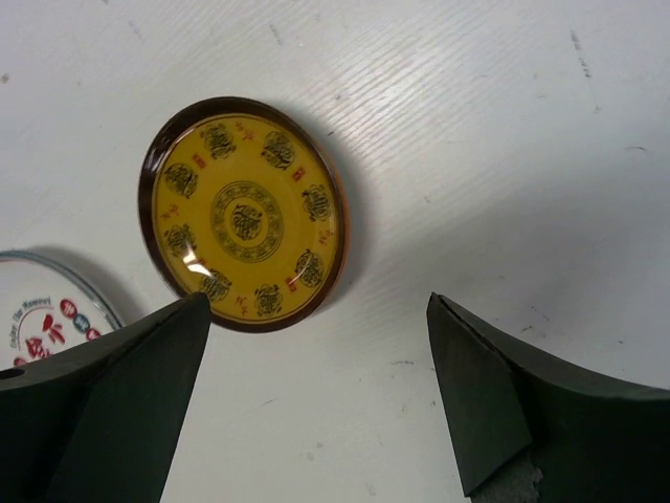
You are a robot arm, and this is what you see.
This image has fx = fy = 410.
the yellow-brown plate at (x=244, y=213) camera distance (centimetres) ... 27
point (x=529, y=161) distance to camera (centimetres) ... 23
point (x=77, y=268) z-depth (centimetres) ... 34
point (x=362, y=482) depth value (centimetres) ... 32
